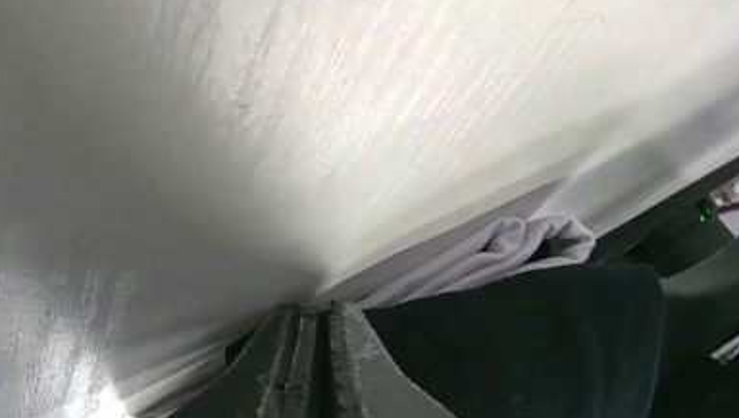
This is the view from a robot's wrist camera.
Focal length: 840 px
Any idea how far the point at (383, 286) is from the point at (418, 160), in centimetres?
6 centimetres

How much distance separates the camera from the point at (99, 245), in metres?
0.08 metres

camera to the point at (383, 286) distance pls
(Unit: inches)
7 inches

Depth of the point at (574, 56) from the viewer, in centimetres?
13 centimetres

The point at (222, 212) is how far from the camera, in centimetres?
10 centimetres

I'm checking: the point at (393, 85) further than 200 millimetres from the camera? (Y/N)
N

